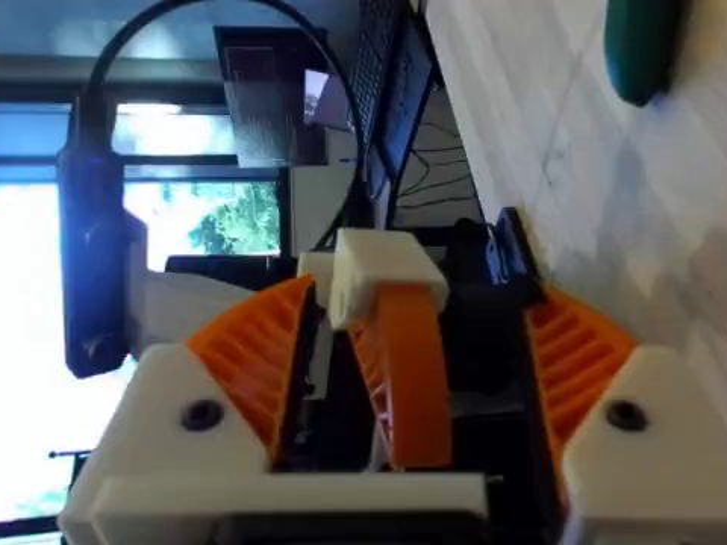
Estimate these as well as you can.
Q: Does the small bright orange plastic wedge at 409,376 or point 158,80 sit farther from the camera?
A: point 158,80
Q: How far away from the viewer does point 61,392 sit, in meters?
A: 2.906 meters
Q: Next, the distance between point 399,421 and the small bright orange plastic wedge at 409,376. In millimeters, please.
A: 14 millimeters
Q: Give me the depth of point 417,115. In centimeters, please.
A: 91.8 centimeters
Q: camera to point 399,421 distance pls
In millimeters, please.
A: 172 millimeters
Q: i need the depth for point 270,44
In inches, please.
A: 73.0 inches
